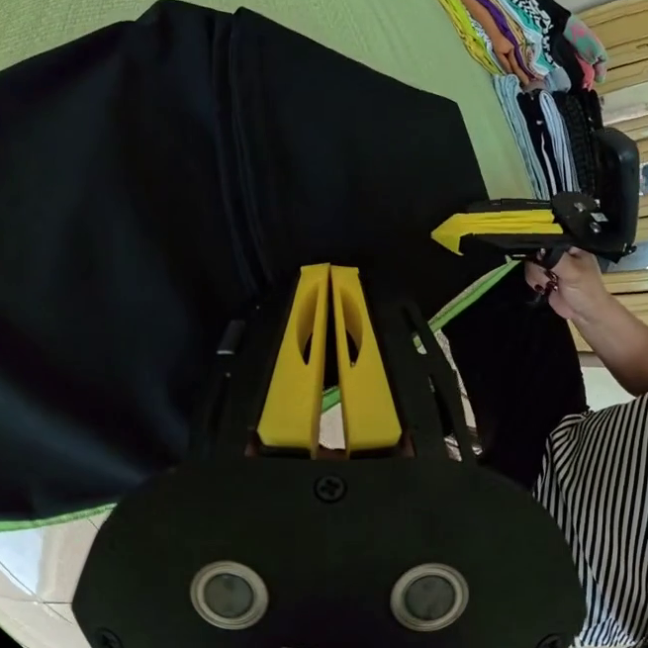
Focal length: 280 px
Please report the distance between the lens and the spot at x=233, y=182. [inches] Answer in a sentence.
The spot at x=233, y=182 has a depth from the camera of 6.3 in.
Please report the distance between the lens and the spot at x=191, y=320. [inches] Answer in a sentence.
The spot at x=191, y=320 has a depth from the camera of 6.0 in.
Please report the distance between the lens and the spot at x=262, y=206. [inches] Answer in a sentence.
The spot at x=262, y=206 has a depth from the camera of 6.8 in.
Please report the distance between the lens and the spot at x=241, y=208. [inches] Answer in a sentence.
The spot at x=241, y=208 has a depth from the camera of 6.5 in.
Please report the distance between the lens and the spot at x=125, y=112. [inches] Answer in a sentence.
The spot at x=125, y=112 has a depth from the camera of 4.5 in.
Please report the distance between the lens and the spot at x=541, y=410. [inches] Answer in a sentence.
The spot at x=541, y=410 has a depth from the camera of 14.4 in.
